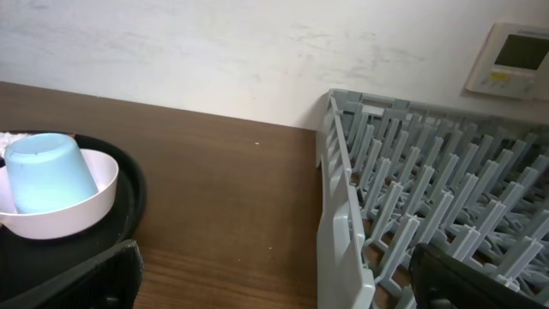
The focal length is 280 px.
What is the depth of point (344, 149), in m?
0.317
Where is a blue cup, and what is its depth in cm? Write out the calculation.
Pixel: (52, 183)
Opposite edges: (40, 134), (59, 209)
Apparent span = sqrt((59 - 40)^2 + (209 - 134)^2) = 77 px
True span: about 7.6 cm
Distance = focal length * true span / apparent span = 280 * 7.6 / 77 = 27.6 cm
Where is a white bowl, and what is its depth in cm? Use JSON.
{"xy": [52, 224], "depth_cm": 26.1}
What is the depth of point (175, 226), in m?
0.328
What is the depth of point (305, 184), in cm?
43.9
